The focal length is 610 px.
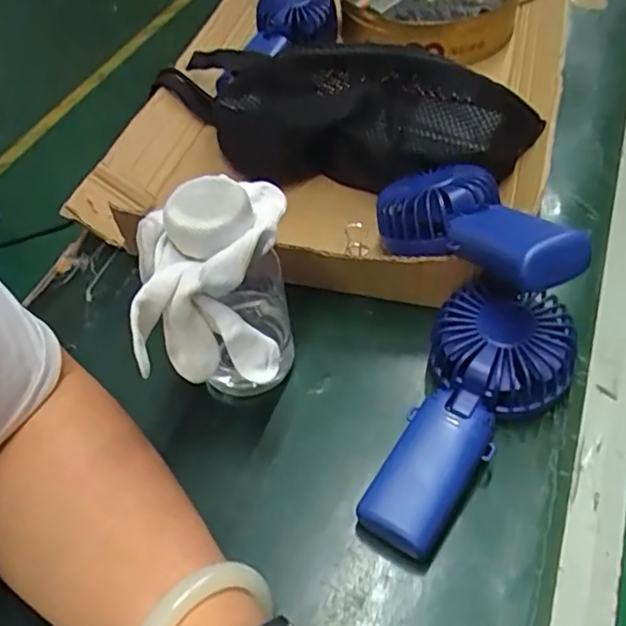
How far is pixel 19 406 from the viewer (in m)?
0.308

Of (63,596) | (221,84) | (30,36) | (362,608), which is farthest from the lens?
(30,36)

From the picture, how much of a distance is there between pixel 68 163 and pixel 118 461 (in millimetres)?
1740

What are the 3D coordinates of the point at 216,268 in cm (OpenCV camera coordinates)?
(-4.7, -2.2, 29.8)

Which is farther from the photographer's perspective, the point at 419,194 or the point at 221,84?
the point at 221,84

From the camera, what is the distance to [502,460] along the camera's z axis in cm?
36.7

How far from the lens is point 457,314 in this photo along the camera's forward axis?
0.381m

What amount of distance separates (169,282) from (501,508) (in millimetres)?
225

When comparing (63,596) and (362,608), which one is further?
(362,608)

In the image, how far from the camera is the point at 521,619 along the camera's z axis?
311mm

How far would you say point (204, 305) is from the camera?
0.313 metres

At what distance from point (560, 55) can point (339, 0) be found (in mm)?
225

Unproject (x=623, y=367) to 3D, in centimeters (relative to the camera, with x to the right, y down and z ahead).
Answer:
(20.7, 3.6, 40.6)

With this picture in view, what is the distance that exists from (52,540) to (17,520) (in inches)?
0.95

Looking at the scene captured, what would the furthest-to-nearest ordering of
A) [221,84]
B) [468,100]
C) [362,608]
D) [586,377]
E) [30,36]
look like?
1. [30,36]
2. [221,84]
3. [468,100]
4. [586,377]
5. [362,608]

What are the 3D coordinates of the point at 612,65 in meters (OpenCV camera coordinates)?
(0.307, -0.254, 0.627)

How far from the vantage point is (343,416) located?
15.55 inches

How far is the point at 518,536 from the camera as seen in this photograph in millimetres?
339

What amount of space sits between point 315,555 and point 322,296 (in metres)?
0.184

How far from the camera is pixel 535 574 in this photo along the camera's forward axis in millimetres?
323

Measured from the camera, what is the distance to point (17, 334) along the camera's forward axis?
308 millimetres

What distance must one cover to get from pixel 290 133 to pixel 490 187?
16.9 centimetres

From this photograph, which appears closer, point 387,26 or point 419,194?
point 419,194
